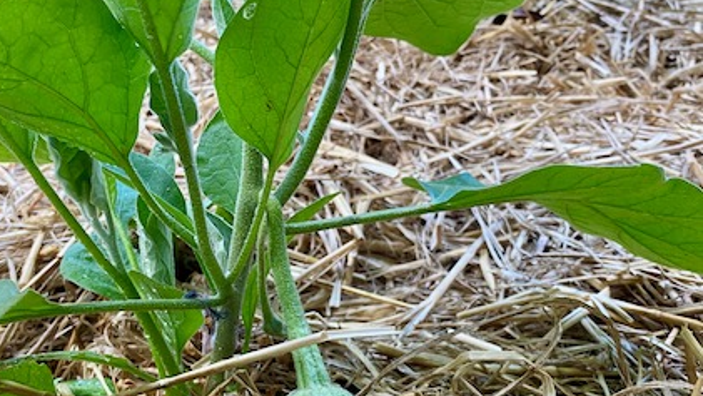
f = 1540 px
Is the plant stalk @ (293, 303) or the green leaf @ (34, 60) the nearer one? The green leaf.
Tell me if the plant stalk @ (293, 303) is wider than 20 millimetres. No.
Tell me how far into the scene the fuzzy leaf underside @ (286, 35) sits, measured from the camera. 656 millimetres.
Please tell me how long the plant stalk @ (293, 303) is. 95 millimetres.
